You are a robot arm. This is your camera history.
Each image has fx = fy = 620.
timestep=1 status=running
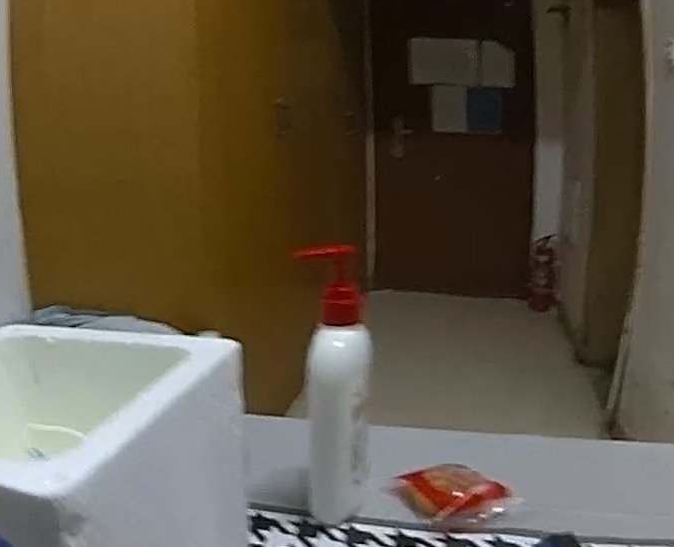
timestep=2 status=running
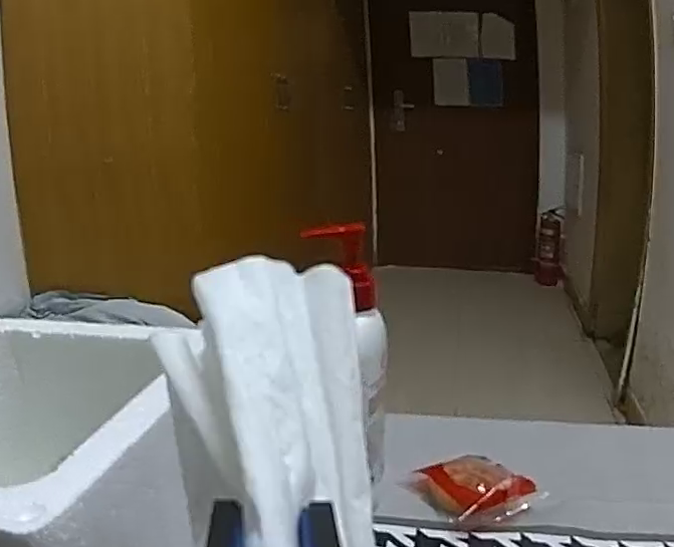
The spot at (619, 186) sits 8 ft from the camera.
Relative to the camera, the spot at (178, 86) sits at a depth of 5 ft.
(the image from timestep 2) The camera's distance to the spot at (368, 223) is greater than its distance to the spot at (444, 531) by 11 ft.
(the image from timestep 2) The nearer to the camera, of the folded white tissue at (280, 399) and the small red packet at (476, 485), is the folded white tissue.
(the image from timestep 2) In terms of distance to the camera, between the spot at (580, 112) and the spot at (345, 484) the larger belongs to the spot at (580, 112).
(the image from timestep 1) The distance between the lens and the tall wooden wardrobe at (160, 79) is 5 ft.
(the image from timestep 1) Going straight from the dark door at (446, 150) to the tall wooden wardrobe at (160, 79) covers 9 ft.
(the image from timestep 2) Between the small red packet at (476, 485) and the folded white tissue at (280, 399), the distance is 1 ft.
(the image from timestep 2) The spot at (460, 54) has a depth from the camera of 12 ft.
